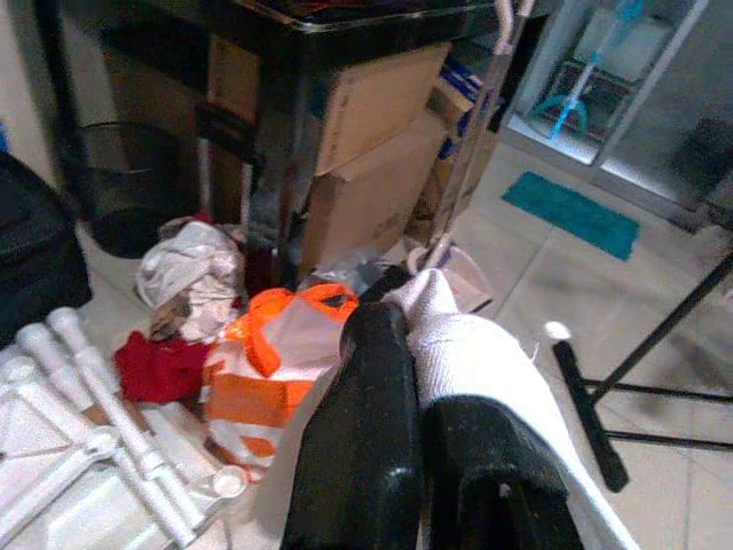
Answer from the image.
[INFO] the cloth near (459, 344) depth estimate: 76 millimetres
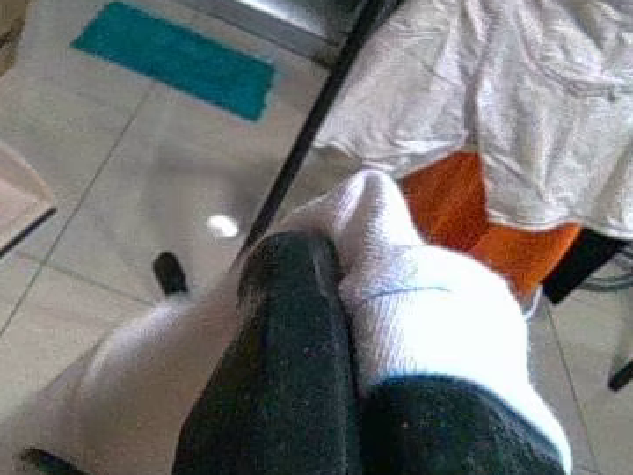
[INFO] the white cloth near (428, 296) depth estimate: 76 millimetres
